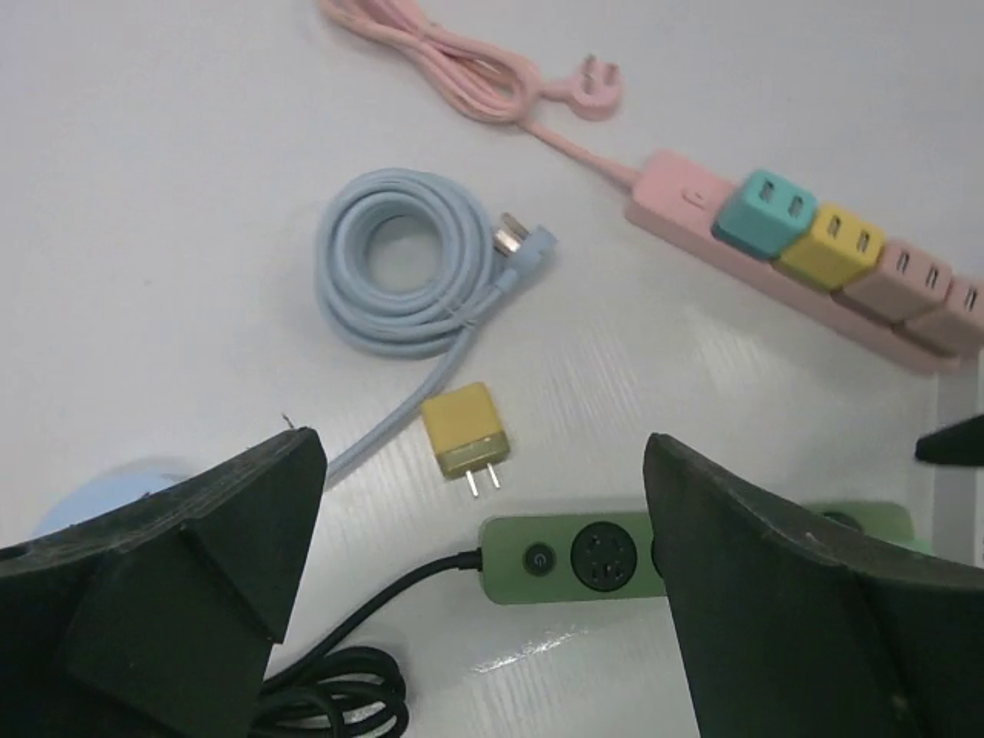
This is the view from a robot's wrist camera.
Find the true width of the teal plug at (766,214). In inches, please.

About 1.7 inches across.

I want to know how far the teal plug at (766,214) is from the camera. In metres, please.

The teal plug at (766,214) sits about 0.331 metres away.

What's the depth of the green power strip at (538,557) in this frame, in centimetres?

About 32.3 centimetres from the camera.

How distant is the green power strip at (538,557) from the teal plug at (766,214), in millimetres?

Looks like 226 millimetres.

